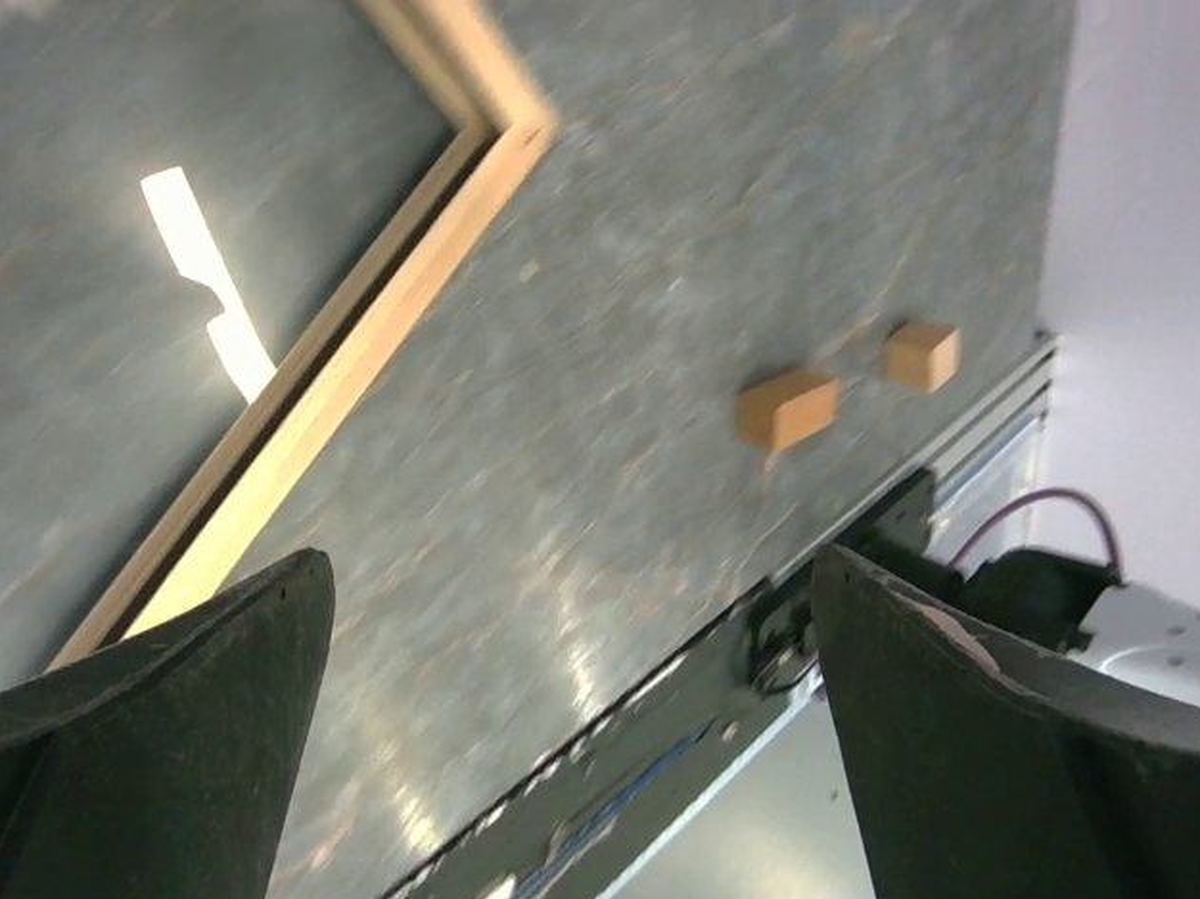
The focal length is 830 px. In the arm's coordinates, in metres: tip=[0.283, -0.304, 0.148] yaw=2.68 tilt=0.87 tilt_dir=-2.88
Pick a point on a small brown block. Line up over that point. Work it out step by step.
Small brown block: pixel (788, 407)
Where the gripper would land: (283, 417)
Gap right in the picture: about 0.241 m
Gap up in the picture: about -0.043 m
Picture right, in the arm's axes = (cos(yaw), sin(yaw)) = (cos(2.68), sin(2.68)) = (-0.895, 0.445)
Picture up, in the arm's axes = (-sin(yaw), cos(yaw)) = (-0.445, -0.895)
Move = gap right * picture right + gap up * picture up = 0.241 * (-0.895, 0.445) + (-0.043) * (-0.445, -0.895) = (-0.197, 0.146) m
Target = tip + move = (0.283, -0.304) + (-0.197, 0.146) = (0.086, -0.158) m
Length of the move = sqrt((-0.197)^2 + 0.146^2) = 0.245 m
Lined up before moving (within 0.02 m)? 0.245 >= 0.02, so no
